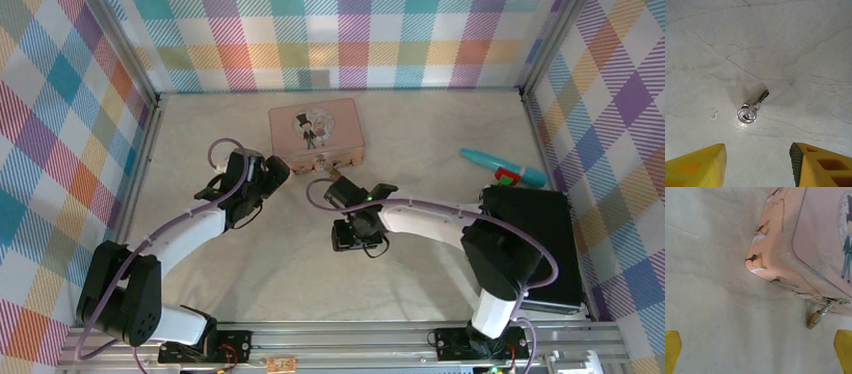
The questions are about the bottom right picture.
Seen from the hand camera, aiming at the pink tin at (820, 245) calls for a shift up.
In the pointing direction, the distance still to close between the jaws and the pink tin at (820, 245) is 96 mm.
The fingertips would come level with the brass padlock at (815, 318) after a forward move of 128 mm.
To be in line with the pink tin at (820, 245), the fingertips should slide 69 mm right.
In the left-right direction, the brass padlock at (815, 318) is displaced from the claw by 96 mm right.
